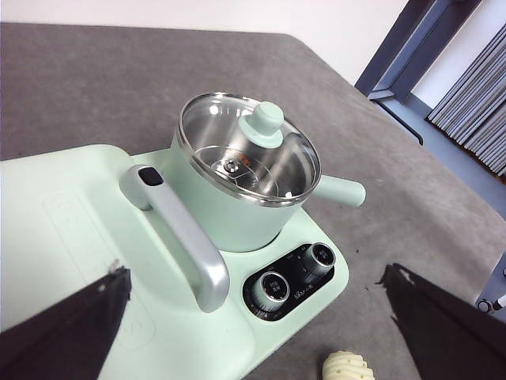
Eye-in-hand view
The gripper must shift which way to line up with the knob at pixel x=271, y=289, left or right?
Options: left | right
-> right
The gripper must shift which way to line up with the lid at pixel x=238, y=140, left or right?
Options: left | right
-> left
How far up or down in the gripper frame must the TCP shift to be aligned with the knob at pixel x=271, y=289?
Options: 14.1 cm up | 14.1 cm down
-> 14.1 cm down
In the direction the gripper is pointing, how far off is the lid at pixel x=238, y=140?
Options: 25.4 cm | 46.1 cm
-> 25.4 cm
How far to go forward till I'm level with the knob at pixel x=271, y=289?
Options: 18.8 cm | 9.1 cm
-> 18.8 cm
